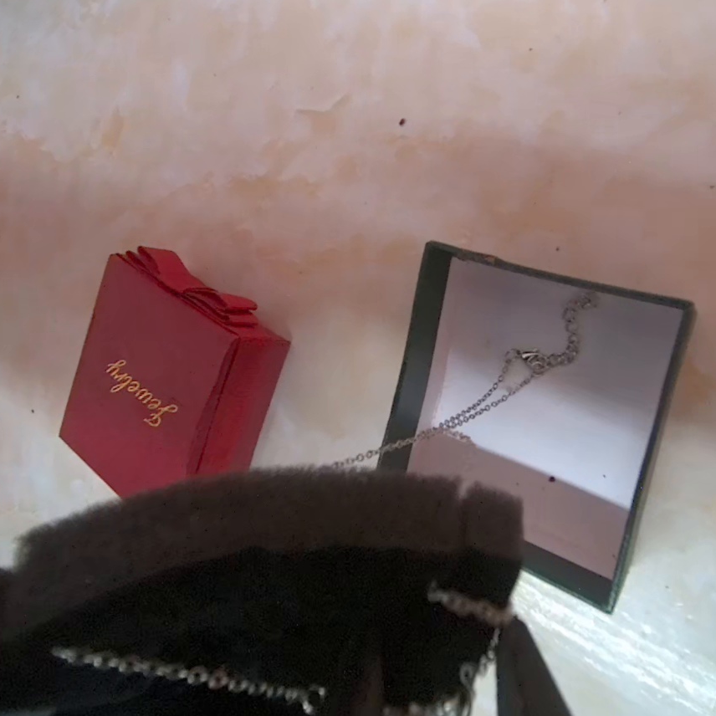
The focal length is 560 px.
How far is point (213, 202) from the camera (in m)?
0.26
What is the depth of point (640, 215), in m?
0.18
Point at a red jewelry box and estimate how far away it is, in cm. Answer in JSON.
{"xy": [176, 371], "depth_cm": 22.0}
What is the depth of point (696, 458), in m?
0.17
